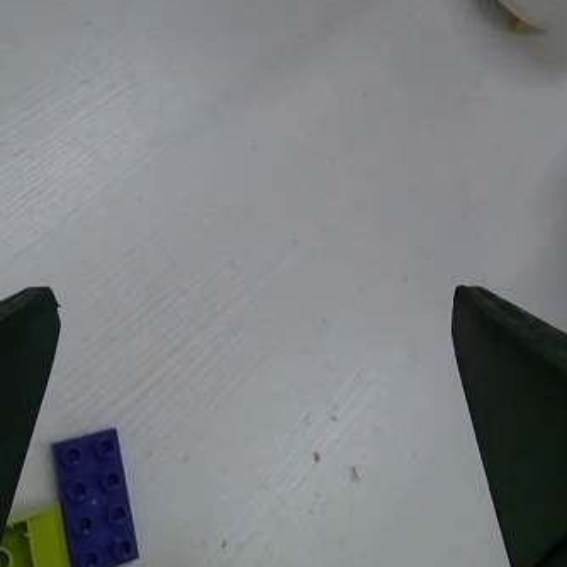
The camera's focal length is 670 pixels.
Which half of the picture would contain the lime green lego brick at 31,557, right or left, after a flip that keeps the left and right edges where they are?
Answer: left
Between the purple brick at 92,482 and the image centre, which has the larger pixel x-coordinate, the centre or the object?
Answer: the centre
